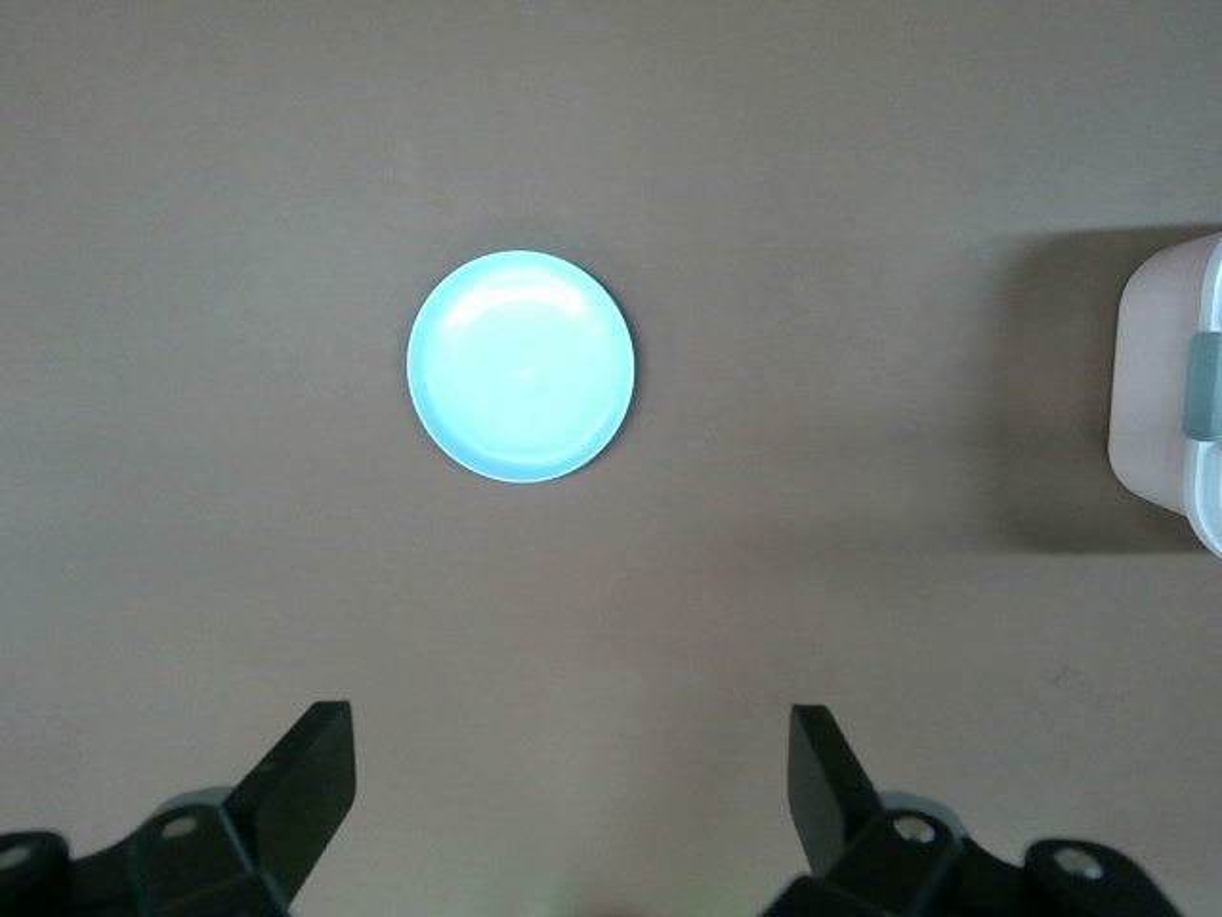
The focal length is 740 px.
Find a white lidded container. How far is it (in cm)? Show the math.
Pixel: (1169, 390)
Edge pixels: (1164, 251), (1164, 509)
Apparent size = 509 - 251 = 258 px
Real size ~ 18.3 cm
Depth = focal length * real size / apparent size = 740 * 18.3 / 258 = 52.5 cm
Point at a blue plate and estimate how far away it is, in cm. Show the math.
Pixel: (520, 365)
Edge pixels: (522, 251), (522, 482)
Apparent size = 482 - 251 = 231 px
Real size ~ 18.6 cm
Depth = focal length * real size / apparent size = 740 * 18.6 / 231 = 59.6 cm
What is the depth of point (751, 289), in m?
0.592
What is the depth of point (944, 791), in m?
0.653
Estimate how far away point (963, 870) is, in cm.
9.9
